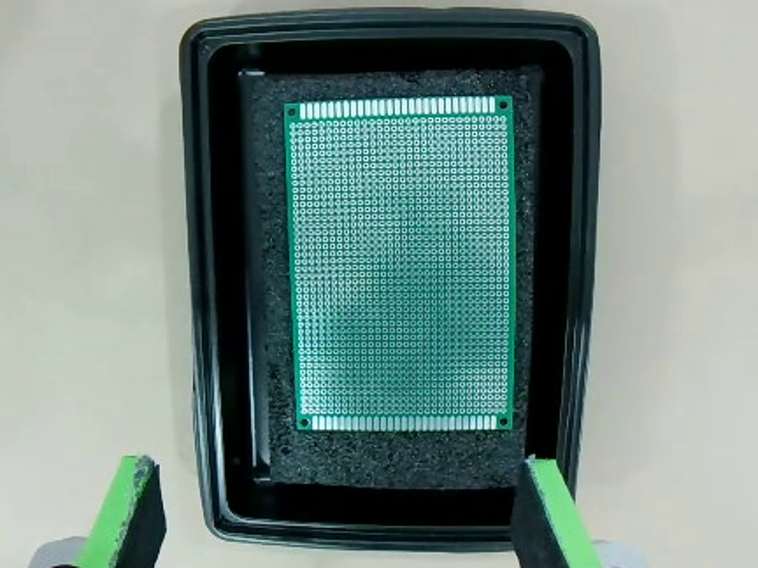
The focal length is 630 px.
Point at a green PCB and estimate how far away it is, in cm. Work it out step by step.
Pixel: (399, 263)
Edges: (398, 98), (404, 429)
Apparent size = √((404 - 398)² + (429 - 98)²) = 331 px
Real size ≈ 11.8 cm
Distance from the camera = focal length × real size / apparent size = 630 × 11.8 / 331 = 22.5 cm
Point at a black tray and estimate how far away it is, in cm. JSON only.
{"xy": [209, 276], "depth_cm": 21.4}
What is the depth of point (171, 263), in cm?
24.4
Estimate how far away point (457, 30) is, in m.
0.19
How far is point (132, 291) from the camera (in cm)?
24.8
